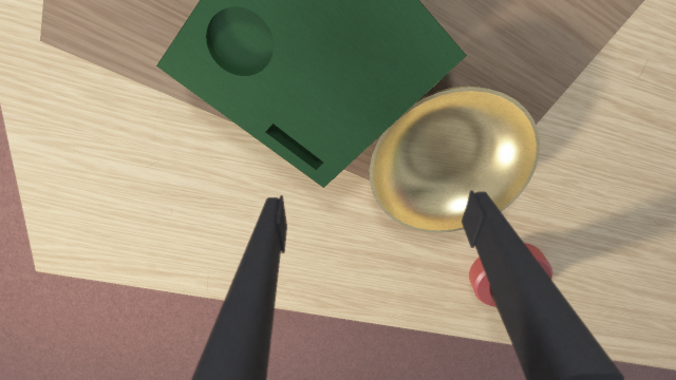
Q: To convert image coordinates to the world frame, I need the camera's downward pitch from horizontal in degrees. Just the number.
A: 55
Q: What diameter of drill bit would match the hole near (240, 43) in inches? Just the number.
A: 1.7
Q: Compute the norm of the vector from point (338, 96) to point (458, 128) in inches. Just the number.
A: 5.1
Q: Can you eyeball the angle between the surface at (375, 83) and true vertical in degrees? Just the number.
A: 90
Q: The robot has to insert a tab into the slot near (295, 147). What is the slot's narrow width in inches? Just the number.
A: 0.4
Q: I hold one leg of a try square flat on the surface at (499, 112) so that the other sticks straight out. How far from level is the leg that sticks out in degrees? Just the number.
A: 46
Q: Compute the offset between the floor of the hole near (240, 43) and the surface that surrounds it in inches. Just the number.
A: 0.4
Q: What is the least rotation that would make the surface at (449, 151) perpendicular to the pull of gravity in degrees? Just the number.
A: 0
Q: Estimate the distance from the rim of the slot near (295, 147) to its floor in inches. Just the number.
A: 0.5
